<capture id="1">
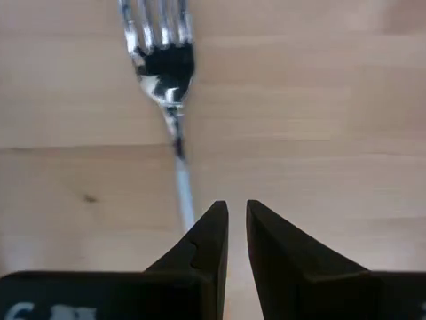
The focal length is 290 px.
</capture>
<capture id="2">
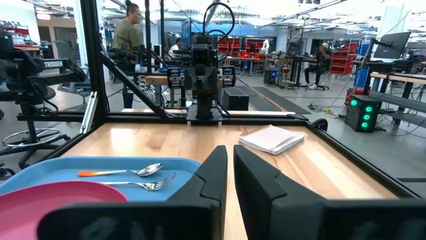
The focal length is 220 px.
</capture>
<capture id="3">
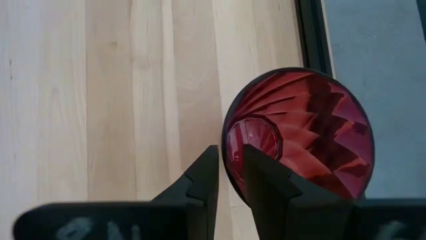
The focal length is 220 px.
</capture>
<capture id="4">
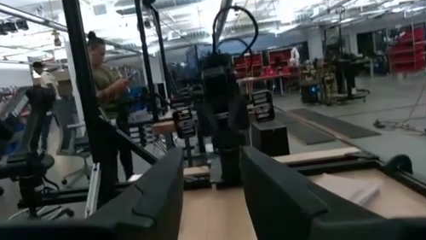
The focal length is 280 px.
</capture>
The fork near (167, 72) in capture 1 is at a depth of 13.4 centimeters.
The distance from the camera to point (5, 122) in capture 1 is 14.0 centimeters.
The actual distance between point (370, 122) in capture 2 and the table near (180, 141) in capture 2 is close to 370.8 centimeters.
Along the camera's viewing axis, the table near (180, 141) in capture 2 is 62.5 centimeters out.
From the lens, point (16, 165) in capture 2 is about 192.8 centimeters away.
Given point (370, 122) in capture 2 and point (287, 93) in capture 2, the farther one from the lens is point (287, 93) in capture 2.
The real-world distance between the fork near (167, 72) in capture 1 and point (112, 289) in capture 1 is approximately 11.5 centimeters.
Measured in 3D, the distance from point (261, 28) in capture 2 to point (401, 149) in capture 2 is 373.4 centimeters.
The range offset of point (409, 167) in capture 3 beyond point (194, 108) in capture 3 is 89.3 centimeters.
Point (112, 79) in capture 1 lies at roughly 13.5 centimeters from the camera.
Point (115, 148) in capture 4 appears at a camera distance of 79.5 centimeters.
